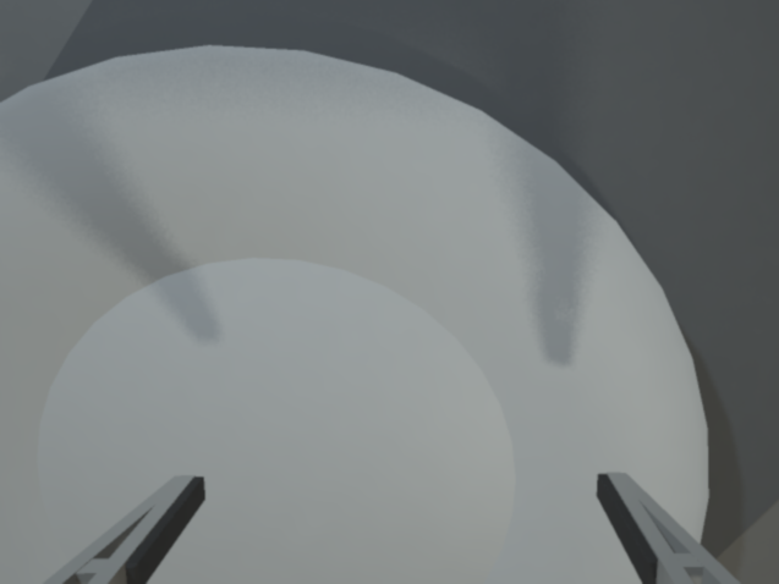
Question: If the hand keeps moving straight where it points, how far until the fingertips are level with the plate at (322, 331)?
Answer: roughly 3.6 cm

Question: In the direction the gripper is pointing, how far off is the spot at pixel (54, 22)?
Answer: roughly 3.5 cm

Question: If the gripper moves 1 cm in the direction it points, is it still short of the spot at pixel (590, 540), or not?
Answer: yes

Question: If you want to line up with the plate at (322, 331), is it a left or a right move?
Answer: left

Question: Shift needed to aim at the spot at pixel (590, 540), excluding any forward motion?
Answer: 5.7 cm to the right, 4.1 cm down

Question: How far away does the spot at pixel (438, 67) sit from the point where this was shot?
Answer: roughly 14.0 cm

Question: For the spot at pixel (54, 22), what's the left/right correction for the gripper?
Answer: 9.4 cm to the left

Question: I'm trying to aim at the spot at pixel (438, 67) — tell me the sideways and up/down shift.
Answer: 0.9 cm to the right, 10.2 cm up

